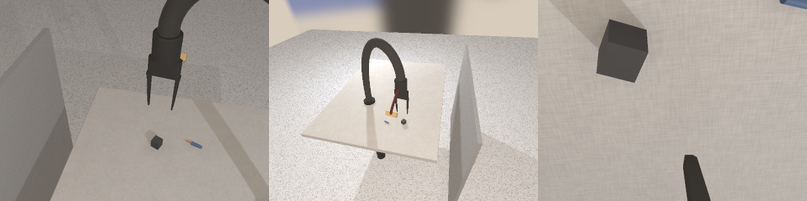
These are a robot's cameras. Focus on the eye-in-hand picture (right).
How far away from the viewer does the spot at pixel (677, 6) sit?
~0.238 metres
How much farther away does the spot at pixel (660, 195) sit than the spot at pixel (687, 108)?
~0.082 metres
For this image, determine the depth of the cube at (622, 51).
~0.226 metres
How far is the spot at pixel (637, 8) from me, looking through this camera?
~0.236 metres
